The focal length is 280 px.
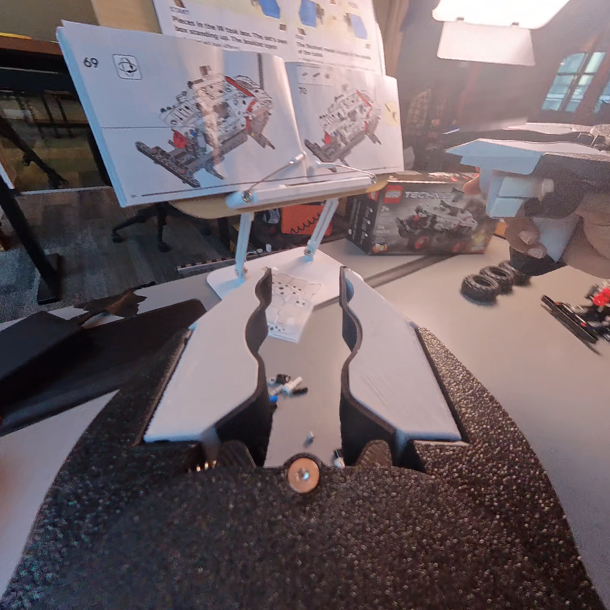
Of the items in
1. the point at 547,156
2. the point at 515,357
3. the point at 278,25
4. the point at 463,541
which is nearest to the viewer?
the point at 463,541

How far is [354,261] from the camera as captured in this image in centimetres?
52.6

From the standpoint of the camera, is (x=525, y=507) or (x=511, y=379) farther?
(x=511, y=379)

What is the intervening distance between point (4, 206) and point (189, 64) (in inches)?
69.34

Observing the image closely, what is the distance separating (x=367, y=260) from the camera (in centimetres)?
53.2

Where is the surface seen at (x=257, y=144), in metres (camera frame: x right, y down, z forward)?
(-0.048, -0.167, 0.286)

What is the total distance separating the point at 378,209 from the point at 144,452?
20.08 inches

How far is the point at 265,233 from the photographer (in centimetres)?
215.7

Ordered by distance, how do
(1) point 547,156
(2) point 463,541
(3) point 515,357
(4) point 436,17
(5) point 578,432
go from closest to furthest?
(2) point 463,541
(1) point 547,156
(5) point 578,432
(3) point 515,357
(4) point 436,17

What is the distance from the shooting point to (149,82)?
0.227 metres

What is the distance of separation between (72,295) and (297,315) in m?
1.683

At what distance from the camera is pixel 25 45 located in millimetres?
929

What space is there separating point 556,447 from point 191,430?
13.44 inches

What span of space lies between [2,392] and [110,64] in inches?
11.74

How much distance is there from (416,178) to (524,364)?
34.2 centimetres

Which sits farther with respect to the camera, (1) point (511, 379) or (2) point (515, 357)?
(2) point (515, 357)

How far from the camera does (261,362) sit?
82 mm

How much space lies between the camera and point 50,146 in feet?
11.703

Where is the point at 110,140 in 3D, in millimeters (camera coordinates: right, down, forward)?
(-152, -130, 219)

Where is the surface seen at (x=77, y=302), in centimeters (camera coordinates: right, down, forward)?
(-118.7, -1.6, 147.7)

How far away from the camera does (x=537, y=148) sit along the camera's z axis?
7.65 inches

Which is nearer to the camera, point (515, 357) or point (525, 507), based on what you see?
point (525, 507)

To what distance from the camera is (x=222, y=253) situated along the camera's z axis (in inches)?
78.02
